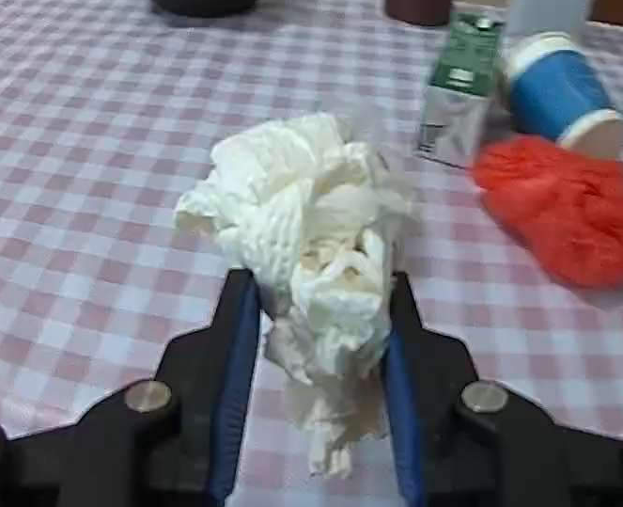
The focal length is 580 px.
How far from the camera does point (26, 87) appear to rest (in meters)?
0.385

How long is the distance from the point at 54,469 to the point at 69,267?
0.713 feet

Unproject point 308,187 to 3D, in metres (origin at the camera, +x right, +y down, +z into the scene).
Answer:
(-0.001, -0.013, 0.115)

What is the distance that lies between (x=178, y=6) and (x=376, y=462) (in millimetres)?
422

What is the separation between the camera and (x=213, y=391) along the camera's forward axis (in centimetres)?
8.2

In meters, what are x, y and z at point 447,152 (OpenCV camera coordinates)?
(0.085, -0.061, 0.346)

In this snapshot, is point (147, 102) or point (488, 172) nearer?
point (488, 172)

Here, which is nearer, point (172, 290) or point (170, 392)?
point (170, 392)

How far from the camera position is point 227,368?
0.089 metres

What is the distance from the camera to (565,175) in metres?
0.273

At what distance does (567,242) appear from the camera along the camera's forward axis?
0.266 meters

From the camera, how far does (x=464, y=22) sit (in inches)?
15.40

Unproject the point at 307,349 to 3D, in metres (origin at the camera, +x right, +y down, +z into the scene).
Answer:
(-0.001, 0.018, 0.108)

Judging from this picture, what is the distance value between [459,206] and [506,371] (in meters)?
0.113

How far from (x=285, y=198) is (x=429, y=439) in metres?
0.058

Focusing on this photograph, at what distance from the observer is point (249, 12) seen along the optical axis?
1.644ft

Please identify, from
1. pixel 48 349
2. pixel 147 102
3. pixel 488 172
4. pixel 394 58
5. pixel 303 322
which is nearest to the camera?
pixel 303 322

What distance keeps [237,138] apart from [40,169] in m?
0.240

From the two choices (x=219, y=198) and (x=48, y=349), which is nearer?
(x=219, y=198)

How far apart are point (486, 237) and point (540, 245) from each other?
0.035 m

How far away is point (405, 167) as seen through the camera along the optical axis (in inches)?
13.67

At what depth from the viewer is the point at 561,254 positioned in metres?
0.269

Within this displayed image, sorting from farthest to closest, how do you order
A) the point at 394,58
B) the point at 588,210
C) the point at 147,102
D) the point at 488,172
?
the point at 394,58 → the point at 147,102 → the point at 488,172 → the point at 588,210
